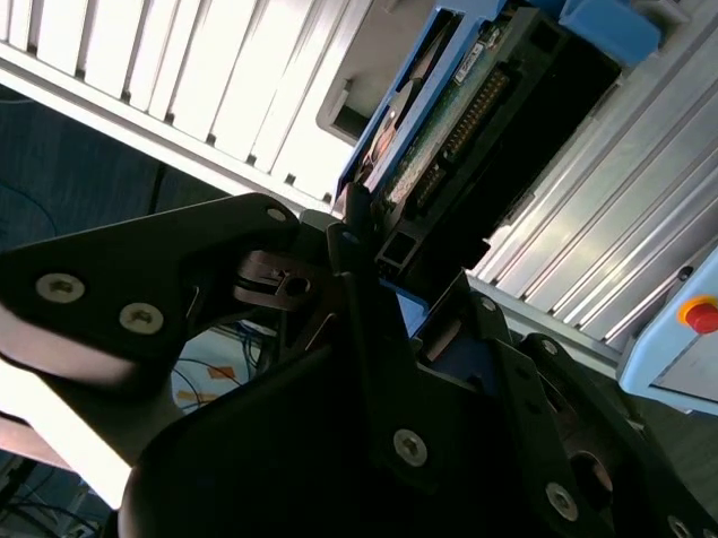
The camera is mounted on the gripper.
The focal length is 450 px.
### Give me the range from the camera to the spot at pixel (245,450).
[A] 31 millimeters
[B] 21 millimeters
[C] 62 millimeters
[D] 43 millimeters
[C] 62 millimeters

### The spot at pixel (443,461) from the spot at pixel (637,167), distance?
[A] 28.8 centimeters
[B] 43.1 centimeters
[B] 43.1 centimeters

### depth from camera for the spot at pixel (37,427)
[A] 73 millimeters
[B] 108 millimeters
[A] 73 millimeters

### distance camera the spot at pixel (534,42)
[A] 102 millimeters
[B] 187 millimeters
[A] 102 millimeters

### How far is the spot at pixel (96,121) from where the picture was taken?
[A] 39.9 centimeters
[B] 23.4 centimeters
[A] 39.9 centimeters

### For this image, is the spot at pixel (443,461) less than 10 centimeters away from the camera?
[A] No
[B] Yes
[B] Yes

